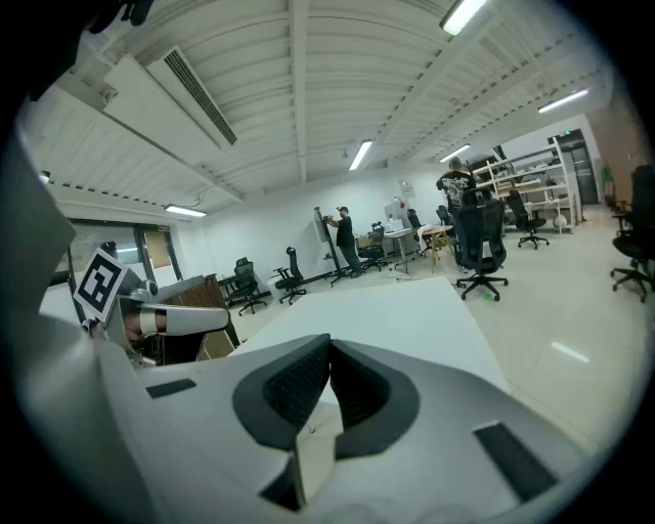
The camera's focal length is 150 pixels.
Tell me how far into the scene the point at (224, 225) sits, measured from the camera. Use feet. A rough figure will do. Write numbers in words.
Twelve feet.

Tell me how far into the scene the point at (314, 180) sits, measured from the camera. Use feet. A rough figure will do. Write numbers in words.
Thirteen feet.

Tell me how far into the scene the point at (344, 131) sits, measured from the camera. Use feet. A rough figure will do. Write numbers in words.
Seven feet.

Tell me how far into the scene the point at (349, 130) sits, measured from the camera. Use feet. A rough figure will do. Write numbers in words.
Seven feet.

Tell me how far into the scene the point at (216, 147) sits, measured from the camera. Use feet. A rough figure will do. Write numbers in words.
Five feet.

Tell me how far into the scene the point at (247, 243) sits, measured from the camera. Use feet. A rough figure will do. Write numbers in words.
Twelve feet.

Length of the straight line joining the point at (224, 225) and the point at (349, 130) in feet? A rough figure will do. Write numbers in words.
Twelve feet.

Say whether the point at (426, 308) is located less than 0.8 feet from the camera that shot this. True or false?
False.

